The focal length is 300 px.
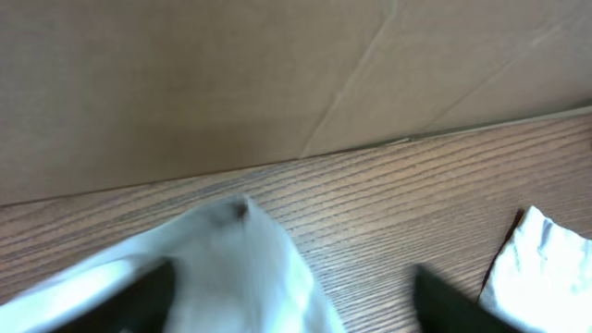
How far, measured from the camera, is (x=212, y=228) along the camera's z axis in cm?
24.2

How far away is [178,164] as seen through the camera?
217 millimetres

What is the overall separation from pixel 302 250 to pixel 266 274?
3.6cm

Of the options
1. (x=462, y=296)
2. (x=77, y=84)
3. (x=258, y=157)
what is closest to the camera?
(x=462, y=296)

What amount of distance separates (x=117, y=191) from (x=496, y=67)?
0.954 ft

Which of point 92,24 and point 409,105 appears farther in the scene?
point 409,105

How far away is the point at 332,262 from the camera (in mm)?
251

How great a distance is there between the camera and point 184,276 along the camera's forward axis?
0.730 ft

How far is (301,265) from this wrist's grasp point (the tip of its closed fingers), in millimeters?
155

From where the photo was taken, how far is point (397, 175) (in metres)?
0.294

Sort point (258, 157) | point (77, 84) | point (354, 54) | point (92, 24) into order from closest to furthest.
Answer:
point (92, 24), point (77, 84), point (354, 54), point (258, 157)

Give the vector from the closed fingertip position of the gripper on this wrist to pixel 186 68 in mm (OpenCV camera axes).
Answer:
(-44, -74, 25)

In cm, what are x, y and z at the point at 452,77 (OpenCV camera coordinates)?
(10.0, -5.8, 19.1)

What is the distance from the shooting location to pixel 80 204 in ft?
0.767

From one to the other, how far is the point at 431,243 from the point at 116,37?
0.275m

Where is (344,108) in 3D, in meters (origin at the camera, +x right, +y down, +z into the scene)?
(0.031, -0.038, 0.194)

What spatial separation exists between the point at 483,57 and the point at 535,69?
0.073 m

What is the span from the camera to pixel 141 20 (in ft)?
0.309

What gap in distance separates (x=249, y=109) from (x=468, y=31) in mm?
118

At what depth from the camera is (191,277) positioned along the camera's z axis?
0.222 metres

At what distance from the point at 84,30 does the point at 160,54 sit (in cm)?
2.4

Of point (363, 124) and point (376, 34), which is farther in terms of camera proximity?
point (363, 124)

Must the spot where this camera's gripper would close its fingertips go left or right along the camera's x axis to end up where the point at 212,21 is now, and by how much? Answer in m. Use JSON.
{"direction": "left", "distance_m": 0.028}

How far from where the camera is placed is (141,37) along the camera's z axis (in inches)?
3.95

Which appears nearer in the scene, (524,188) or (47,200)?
(47,200)

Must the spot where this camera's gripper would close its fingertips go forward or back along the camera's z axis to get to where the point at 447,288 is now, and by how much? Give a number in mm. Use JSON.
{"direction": "back", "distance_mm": 21}

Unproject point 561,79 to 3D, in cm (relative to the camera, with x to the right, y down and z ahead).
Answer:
(22.4, -7.5, 25.1)
